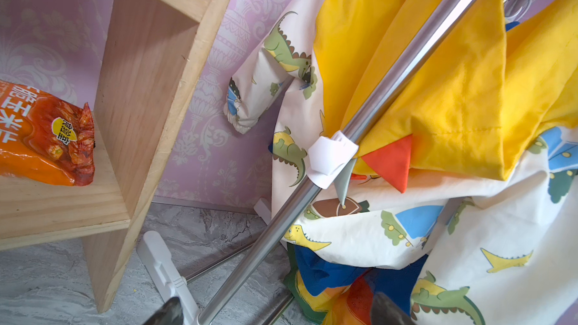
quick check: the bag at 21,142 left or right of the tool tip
left
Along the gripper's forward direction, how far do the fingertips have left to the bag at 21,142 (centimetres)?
12.0 cm
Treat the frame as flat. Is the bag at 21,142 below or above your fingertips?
above
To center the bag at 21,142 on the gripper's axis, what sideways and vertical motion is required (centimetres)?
left: 22.2 cm, up: 3.2 cm
